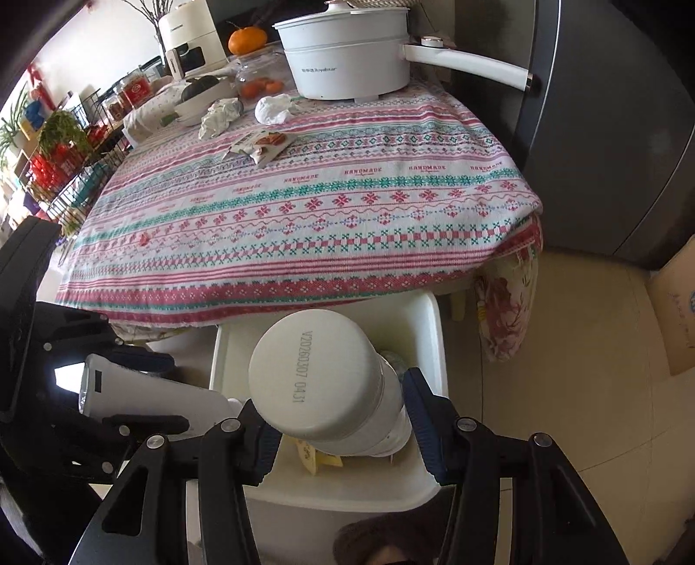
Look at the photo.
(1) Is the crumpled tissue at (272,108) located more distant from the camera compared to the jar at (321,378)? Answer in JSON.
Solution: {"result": true}
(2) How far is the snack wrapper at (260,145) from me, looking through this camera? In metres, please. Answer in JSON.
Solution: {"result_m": 0.29}
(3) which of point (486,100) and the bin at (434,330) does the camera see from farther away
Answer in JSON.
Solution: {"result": "point (486,100)"}
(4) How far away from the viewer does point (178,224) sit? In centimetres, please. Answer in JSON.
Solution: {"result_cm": 28}
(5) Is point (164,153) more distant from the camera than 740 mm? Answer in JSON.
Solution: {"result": false}
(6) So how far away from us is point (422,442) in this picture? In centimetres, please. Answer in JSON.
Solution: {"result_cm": 8}
